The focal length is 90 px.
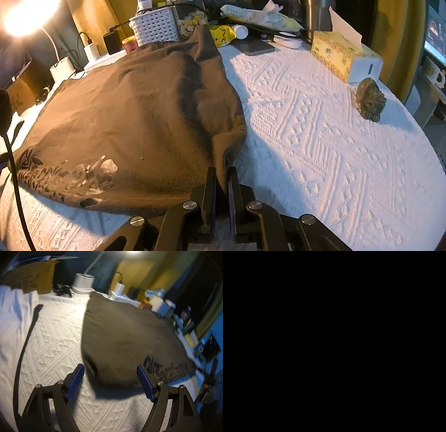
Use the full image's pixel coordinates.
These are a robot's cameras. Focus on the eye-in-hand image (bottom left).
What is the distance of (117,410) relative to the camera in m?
0.102

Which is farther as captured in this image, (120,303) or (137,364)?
(120,303)

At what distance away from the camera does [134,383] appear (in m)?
0.132

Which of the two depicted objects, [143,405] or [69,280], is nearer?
[143,405]

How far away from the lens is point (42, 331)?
0.424ft

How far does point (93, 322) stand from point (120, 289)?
265 mm

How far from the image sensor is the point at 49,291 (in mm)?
209

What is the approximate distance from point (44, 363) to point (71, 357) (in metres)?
0.049

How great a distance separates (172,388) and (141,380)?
40 mm

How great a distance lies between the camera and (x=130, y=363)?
0.156 m

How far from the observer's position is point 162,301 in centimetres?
34.9

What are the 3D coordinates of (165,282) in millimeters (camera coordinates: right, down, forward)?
(307, -337, 312)

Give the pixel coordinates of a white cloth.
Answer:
(12,318)

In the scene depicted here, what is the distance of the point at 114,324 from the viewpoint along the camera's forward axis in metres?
0.220

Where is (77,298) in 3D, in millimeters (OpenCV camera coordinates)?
(-115, -157, 254)

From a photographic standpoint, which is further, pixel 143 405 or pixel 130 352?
pixel 130 352

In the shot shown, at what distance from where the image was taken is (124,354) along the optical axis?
0.547 feet

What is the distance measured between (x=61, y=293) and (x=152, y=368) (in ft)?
1.176
